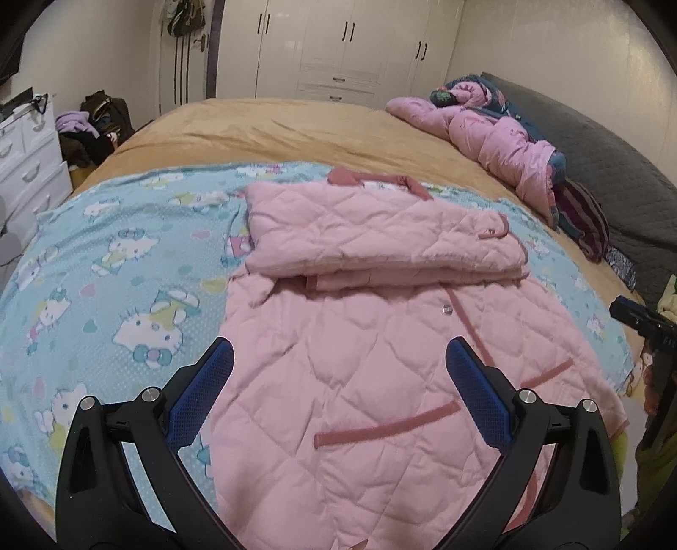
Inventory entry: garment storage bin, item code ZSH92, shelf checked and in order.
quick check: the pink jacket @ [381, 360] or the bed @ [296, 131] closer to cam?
pink jacket

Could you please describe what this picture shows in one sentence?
A pink quilted jacket lies partly folded on a bed with a light blue cartoon-print blanket, with two gripper fingers in the foreground and white cabinets behind.

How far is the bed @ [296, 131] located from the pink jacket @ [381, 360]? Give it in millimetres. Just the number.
857

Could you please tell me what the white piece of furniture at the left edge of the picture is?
It is a white chest of drawers.

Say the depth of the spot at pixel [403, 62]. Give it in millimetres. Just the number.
2028

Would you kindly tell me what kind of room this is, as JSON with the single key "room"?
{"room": "bedroom"}

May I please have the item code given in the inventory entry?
Item code ZSH92

